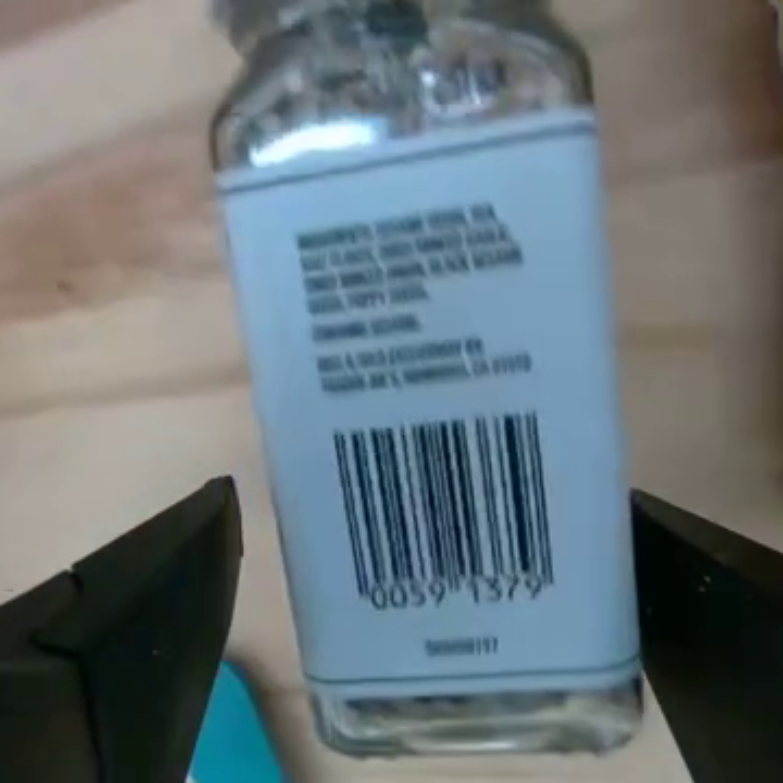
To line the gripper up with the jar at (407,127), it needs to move 0.6cm left.
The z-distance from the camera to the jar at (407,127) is 7.1cm.
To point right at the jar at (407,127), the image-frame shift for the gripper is up.
